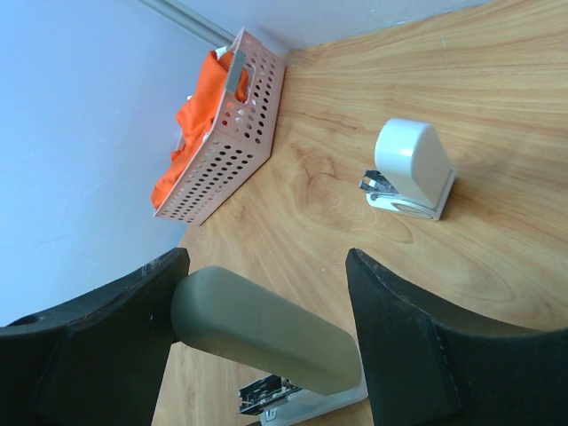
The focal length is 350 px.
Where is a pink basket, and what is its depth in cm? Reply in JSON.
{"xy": [235, 148], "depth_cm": 43.2}
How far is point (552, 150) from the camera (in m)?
0.146
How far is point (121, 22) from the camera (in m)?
0.619
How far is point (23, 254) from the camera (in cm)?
70.3
